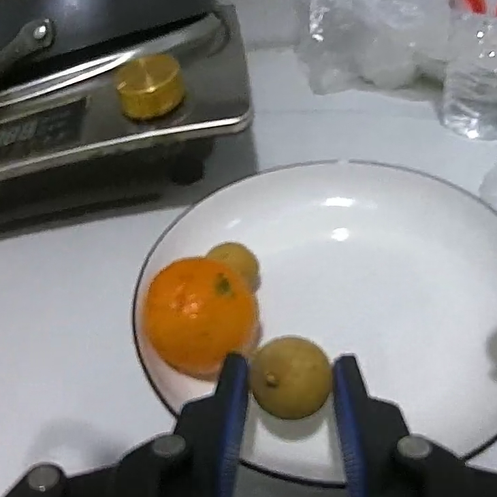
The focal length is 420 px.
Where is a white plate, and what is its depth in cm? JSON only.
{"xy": [386, 265], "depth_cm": 20.7}
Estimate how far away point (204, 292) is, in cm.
14.3
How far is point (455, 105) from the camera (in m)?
0.317
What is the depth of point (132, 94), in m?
0.199
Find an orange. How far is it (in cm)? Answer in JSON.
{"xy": [201, 314], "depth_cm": 14.0}
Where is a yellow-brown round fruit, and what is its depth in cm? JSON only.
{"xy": [291, 370], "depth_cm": 11.1}
